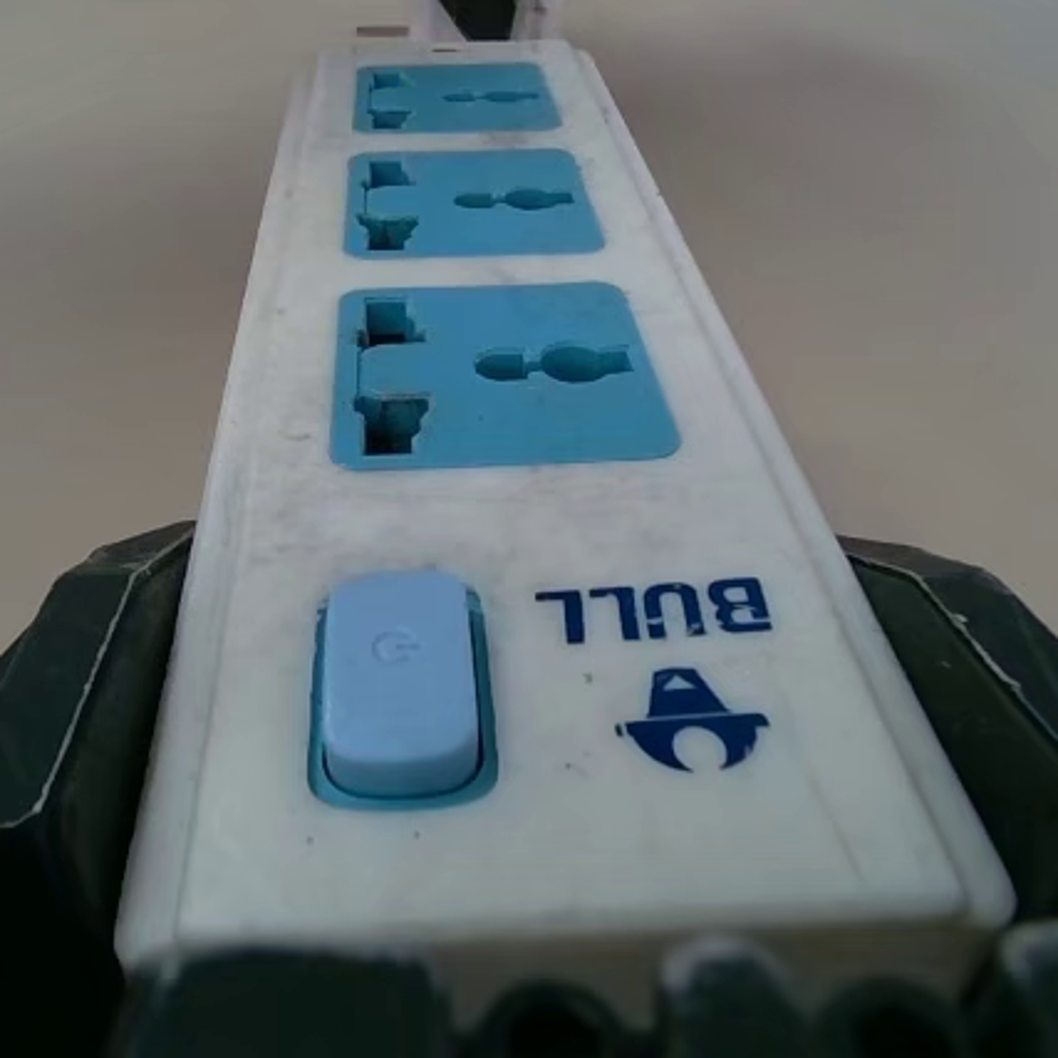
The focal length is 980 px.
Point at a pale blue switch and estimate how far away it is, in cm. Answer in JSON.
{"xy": [400, 697], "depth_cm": 6.7}
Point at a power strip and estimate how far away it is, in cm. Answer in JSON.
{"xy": [516, 543], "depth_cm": 8.1}
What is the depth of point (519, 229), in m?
0.128
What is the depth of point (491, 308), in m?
0.113
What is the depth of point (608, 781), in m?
0.065
